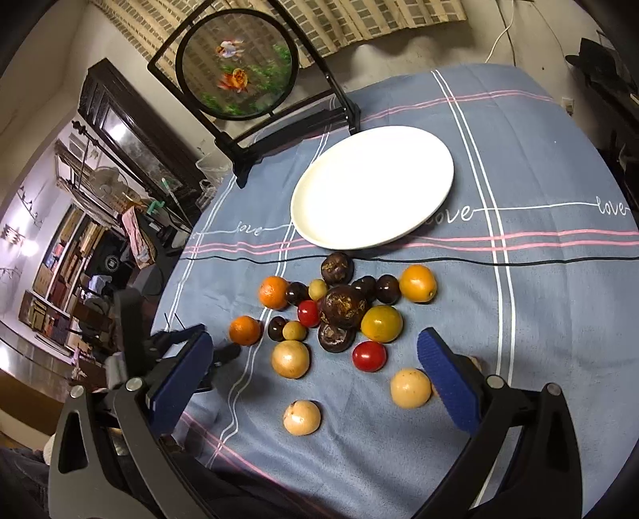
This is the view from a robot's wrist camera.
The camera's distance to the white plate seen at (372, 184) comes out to 14.3in.
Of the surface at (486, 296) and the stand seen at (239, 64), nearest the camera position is the surface at (486, 296).
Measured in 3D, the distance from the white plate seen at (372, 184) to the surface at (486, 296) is 9.5in.
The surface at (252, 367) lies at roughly 12.2in from the camera.
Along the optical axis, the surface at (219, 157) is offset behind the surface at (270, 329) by 34.0in.
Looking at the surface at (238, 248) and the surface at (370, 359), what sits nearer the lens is the surface at (370, 359).
